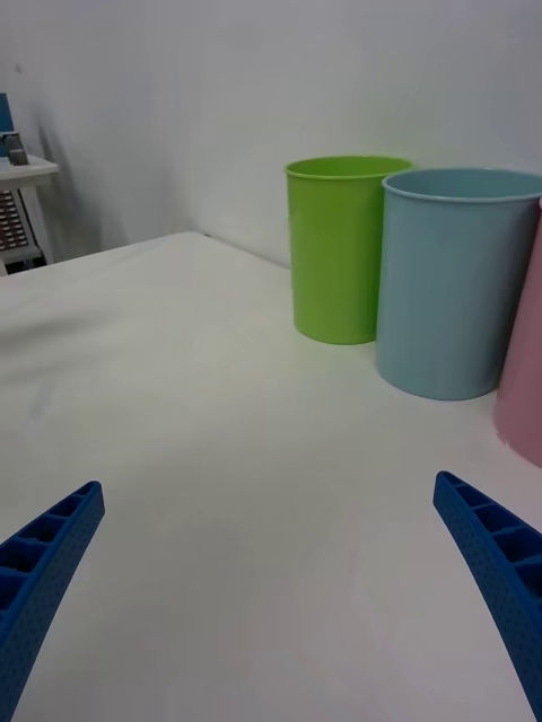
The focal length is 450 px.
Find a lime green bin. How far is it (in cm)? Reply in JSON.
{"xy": [335, 219], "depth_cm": 50.9}
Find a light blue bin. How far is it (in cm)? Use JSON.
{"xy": [454, 264], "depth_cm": 40.5}
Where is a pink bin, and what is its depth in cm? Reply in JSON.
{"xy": [518, 412], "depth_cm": 41.0}
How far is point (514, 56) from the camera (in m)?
0.442
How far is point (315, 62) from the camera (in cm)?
63.1
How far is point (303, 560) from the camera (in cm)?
34.0
